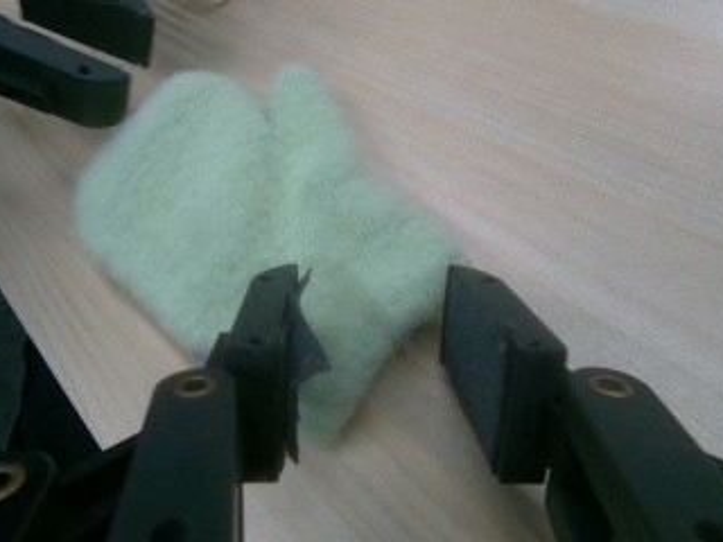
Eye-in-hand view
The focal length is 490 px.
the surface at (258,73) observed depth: 0.18 metres.
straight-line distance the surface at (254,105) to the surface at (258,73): 0.05 metres.
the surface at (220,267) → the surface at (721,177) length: 0.12 metres.
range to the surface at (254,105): 0.14 metres.
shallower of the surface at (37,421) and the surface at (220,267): The surface at (220,267).
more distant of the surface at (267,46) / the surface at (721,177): The surface at (267,46).
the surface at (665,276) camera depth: 0.12 metres.
